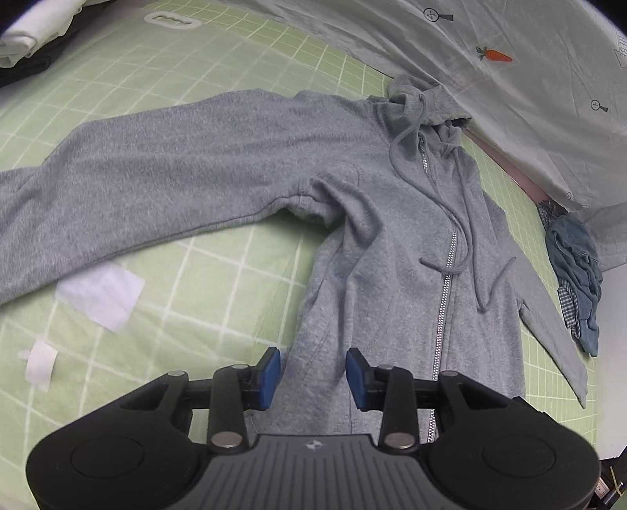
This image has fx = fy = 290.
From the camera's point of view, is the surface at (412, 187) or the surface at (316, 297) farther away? The surface at (412, 187).
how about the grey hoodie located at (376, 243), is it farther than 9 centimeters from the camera Yes.
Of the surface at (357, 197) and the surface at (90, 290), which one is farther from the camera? The surface at (357, 197).
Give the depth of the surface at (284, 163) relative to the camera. About 23 centimeters.
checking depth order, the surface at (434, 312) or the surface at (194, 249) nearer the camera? The surface at (194, 249).
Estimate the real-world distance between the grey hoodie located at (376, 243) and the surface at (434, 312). About 9 centimeters.
